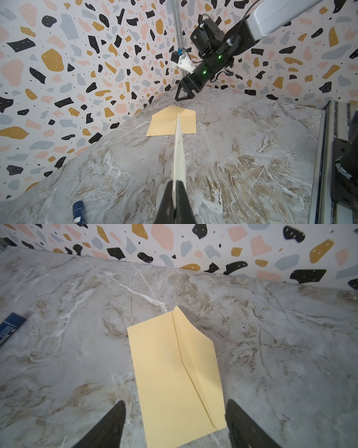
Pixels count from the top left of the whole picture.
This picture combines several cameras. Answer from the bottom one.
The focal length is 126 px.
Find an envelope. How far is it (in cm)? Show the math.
Location: (164, 369)
Endpoints: (136, 383), (218, 369)
Size in pixels = sqrt((218 - 136)^2 + (383 - 369)^2) = 83 px
Actual size ≈ 14.6 cm
Depth = focal length * actual size / size in pixels = 126 * 14.6 / 83 = 22.2 cm
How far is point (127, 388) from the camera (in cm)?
23.0
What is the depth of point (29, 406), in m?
0.238
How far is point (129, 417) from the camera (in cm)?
21.1
